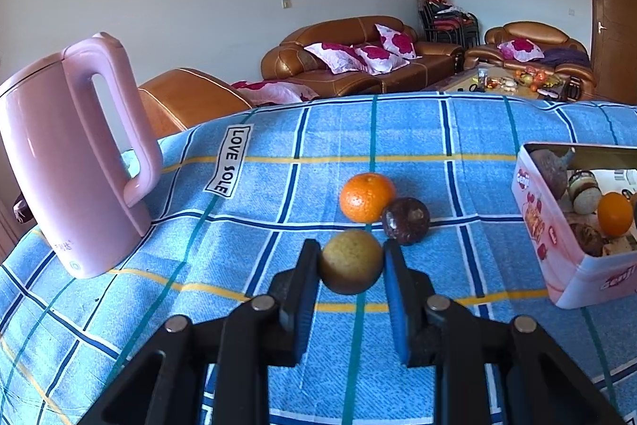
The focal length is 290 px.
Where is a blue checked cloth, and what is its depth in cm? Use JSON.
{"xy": [426, 130], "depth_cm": 29.4}
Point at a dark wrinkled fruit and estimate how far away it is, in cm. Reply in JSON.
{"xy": [405, 217], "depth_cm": 20.9}
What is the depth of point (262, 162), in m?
0.300
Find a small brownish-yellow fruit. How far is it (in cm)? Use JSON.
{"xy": [349, 266], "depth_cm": 10.3}
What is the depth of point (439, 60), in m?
2.738
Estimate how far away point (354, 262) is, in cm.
10.3
